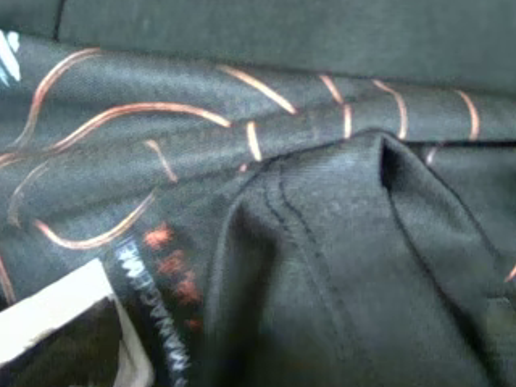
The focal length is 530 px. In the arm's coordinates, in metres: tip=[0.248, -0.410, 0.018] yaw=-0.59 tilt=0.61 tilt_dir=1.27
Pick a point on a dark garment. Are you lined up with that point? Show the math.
Dark garment: pixel (470, 252)
Going straight down, the gripper lands at: (300, 323)
Error right in the image: about 0.031 m
Error up in the image: about 0.013 m
Image right, in the arm's axes = (cos(yaw), sin(yaw)) = (cos(-0.59), sin(-0.59)) = (0.831, -0.556)
Image up, in the arm's axes = (-sin(yaw), cos(yaw)) = (0.556, 0.831)
Move = error right * image right + error up * image up = 0.031 * (0.831, -0.556) + 0.013 * (0.556, 0.831) = (0.033, -0.006) m
Target = tip + move = (0.248, -0.410) + (0.033, -0.006) = (0.281, -0.416) m
Length of the move = sqrt(0.033^2 + (-0.006)^2) = 0.034 m
Lined up (within 0.02 m)? 0.034 >= 0.02, so no
